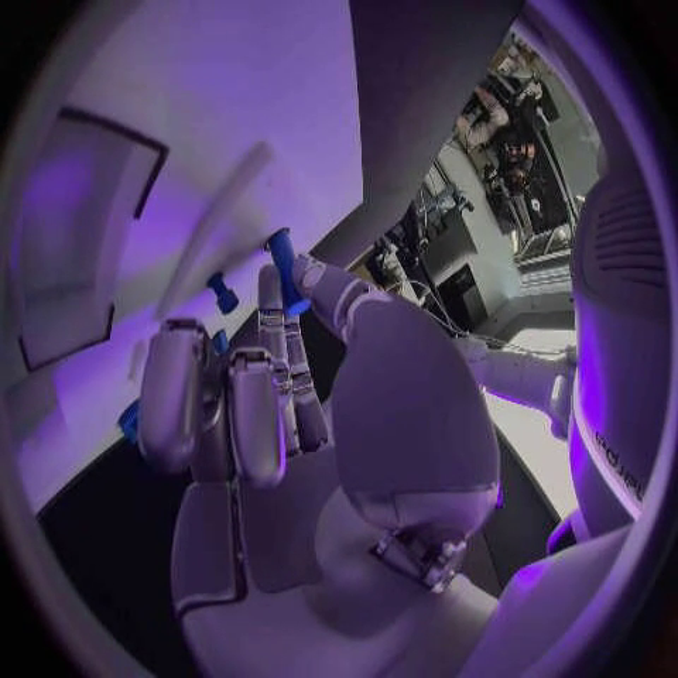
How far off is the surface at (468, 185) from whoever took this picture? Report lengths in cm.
It's roughly 193.6 cm from the lens.
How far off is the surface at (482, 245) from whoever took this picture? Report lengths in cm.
It's roughly 220.8 cm from the lens.
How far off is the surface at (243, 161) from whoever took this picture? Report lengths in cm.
It's roughly 6.3 cm from the lens.
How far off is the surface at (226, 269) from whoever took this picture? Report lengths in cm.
It's roughly 11.2 cm from the lens.
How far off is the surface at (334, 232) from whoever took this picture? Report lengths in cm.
It's roughly 23.5 cm from the lens.
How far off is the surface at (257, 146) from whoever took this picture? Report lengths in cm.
It's roughly 6.1 cm from the lens.
